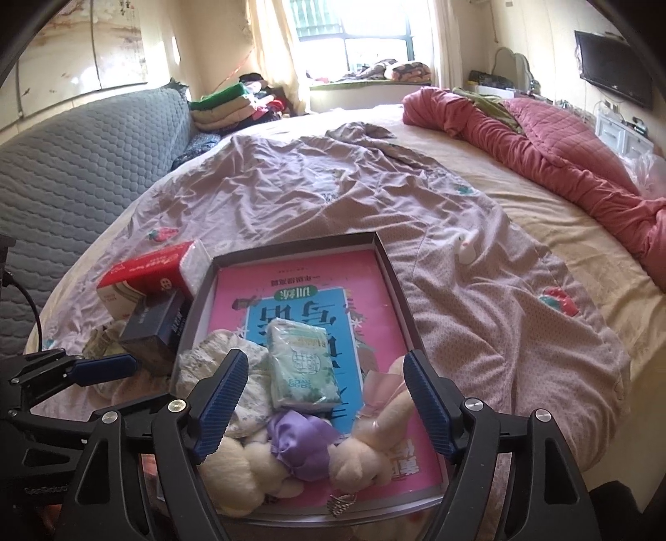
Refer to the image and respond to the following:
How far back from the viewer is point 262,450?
14.1cm

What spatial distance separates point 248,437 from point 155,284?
21.9cm

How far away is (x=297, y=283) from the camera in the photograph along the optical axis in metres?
0.314

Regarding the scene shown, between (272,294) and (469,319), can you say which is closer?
(469,319)

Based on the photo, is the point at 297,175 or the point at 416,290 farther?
the point at 297,175

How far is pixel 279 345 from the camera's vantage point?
0.197 metres

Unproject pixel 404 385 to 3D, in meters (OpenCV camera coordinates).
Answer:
(0.049, 0.065, 0.152)

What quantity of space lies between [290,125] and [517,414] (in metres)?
1.508

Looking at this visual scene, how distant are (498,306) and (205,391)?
280mm

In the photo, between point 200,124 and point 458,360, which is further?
point 200,124

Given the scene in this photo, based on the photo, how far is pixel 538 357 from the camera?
0.192m

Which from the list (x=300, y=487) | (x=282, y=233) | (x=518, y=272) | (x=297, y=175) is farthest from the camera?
(x=297, y=175)

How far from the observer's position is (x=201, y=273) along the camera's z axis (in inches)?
11.79

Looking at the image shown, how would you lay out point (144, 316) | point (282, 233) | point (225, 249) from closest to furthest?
point (144, 316) → point (282, 233) → point (225, 249)

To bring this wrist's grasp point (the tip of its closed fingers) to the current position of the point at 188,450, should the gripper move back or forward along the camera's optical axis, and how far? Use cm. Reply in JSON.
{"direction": "back", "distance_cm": 7.1}

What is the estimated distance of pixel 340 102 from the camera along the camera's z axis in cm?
231.0

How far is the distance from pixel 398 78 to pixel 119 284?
10.234 feet

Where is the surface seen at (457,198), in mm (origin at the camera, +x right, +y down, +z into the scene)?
(238, -159, 411)

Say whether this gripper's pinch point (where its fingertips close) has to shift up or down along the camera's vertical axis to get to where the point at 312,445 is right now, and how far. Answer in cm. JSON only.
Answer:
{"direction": "down", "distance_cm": 7.0}

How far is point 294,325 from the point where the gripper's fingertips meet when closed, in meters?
0.091

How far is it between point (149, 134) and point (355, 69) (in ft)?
9.451

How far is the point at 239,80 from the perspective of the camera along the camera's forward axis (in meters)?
1.897

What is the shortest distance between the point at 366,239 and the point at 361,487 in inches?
11.03

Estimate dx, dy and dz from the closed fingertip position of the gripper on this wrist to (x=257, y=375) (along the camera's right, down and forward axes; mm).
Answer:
(-60, 38, 68)

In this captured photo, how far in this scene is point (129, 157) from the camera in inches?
31.88

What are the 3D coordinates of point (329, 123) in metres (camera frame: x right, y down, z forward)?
(0.004, -0.804, 1.099)

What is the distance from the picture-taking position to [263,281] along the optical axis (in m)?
0.322
